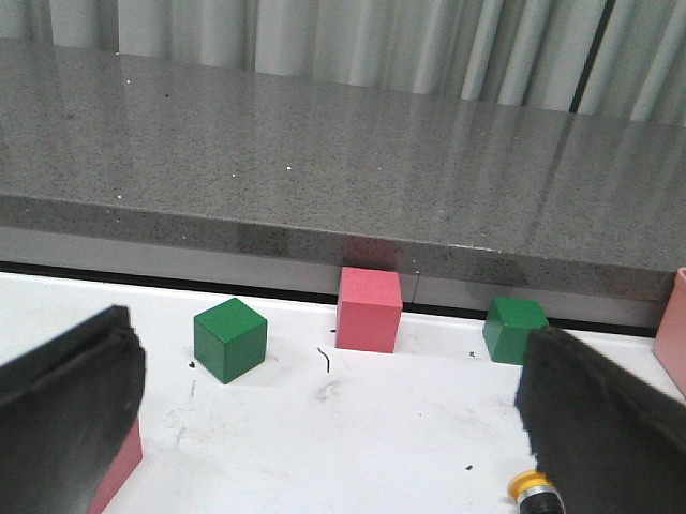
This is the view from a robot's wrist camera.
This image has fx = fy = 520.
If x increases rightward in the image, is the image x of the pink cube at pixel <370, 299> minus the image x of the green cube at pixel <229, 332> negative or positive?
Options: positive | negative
positive
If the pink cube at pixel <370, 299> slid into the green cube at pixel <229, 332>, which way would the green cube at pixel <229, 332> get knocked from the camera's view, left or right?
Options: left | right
left
